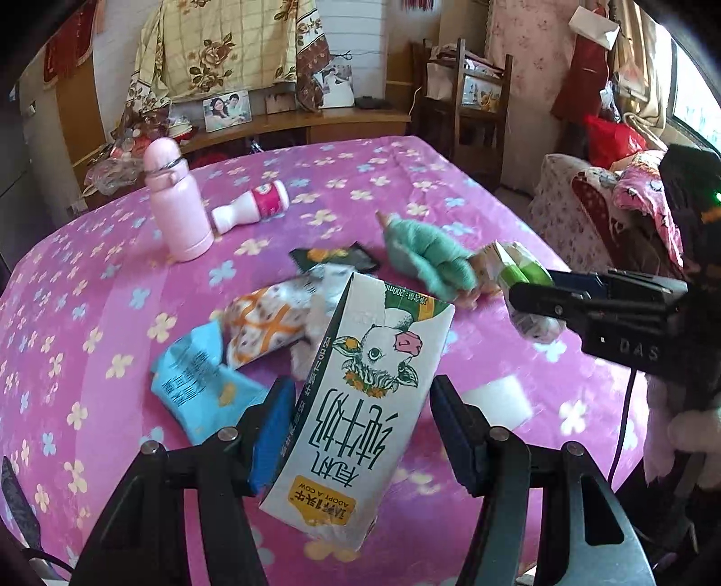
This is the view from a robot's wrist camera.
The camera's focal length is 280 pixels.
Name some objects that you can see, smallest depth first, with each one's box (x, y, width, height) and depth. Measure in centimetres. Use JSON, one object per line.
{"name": "blue snack bag", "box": [151, 320, 118, 125], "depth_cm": 18.7}
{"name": "pink thermos bottle", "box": [144, 137, 70, 124], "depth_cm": 26.4}
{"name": "green cloth", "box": [383, 219, 95, 83], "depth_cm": 27.4}
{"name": "black snack packet", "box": [290, 242, 90, 32], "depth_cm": 29.2}
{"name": "framed photo", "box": [203, 91, 49, 41], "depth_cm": 103.7}
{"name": "framed photo", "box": [313, 57, 42, 51], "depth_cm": 117.2}
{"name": "framed photo", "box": [265, 93, 31, 21], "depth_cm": 117.6}
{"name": "wooden chair", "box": [411, 38, 102, 153], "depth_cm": 128.6}

